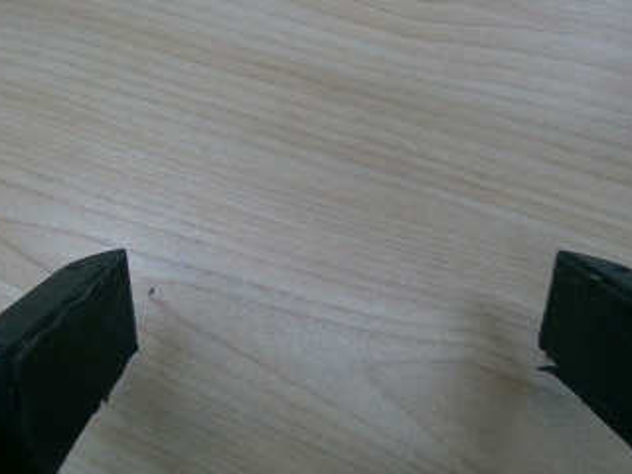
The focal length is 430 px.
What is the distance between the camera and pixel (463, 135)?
Maybe 5.1 in.
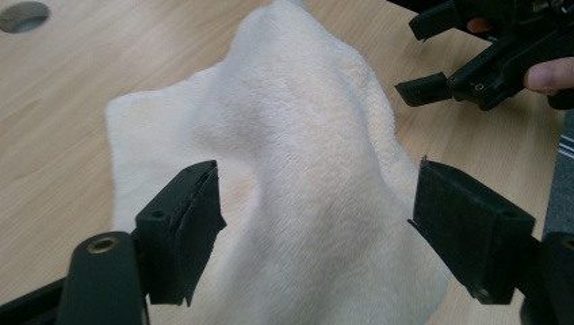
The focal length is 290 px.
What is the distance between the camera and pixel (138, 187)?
Maybe 8.6 in.
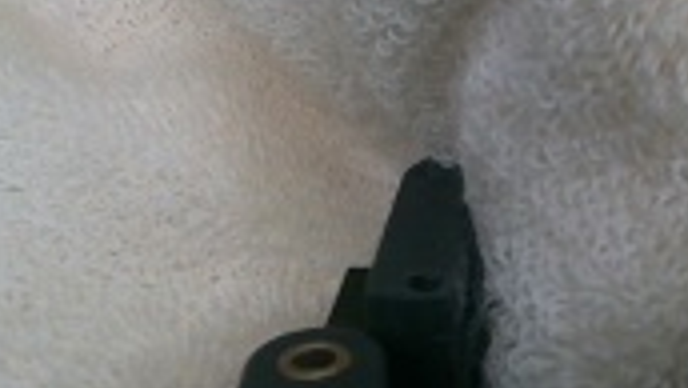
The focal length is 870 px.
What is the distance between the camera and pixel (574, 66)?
Maybe 2.9 in.
